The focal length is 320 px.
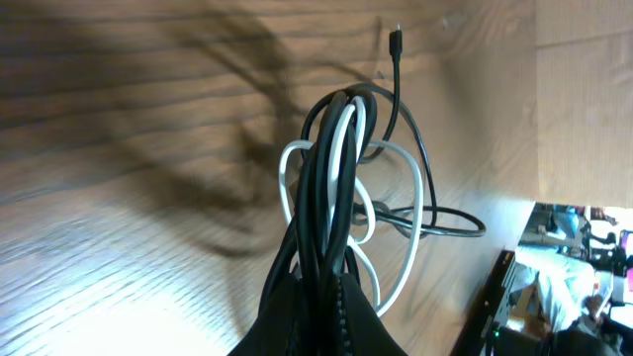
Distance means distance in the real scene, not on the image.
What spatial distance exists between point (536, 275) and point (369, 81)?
2150 mm

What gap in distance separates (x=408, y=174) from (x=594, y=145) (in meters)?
0.722

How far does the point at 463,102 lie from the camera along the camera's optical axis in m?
0.417

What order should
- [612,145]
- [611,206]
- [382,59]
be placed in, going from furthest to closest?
1. [611,206]
2. [612,145]
3. [382,59]

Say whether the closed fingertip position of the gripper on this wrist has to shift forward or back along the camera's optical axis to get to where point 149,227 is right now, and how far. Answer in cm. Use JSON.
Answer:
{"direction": "forward", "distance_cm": 4.8}

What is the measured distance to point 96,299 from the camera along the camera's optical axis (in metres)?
0.129

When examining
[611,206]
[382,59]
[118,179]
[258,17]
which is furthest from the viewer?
[611,206]

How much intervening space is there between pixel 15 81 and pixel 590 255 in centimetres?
272.7

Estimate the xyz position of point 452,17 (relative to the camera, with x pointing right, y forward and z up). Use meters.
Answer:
(0.158, 0.376, 0.190)

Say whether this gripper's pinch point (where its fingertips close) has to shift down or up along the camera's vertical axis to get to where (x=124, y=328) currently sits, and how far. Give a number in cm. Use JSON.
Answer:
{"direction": "down", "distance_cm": 3.1}

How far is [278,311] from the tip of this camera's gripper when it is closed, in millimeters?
27

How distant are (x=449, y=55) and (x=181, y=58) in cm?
32.6

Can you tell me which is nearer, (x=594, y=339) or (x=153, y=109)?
(x=153, y=109)

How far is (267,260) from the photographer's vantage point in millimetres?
194

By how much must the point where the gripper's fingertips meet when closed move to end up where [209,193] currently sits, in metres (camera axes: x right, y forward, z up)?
(-0.055, 0.068, 0.026)

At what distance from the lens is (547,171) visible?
849 millimetres

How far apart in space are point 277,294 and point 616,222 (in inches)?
109.09

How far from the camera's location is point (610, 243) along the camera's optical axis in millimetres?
2007

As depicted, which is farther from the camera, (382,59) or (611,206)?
(611,206)

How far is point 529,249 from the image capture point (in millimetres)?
1988

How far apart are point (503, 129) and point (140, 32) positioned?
1.962 feet

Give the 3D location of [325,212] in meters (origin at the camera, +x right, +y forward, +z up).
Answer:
(0.002, 0.092, -0.010)

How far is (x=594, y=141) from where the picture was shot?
2.471 ft

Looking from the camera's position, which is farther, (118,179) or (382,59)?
(382,59)

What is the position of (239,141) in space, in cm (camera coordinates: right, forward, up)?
(-4.3, 17.5, 2.0)

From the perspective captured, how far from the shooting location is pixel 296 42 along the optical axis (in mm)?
200

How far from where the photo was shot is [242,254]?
0.591 feet
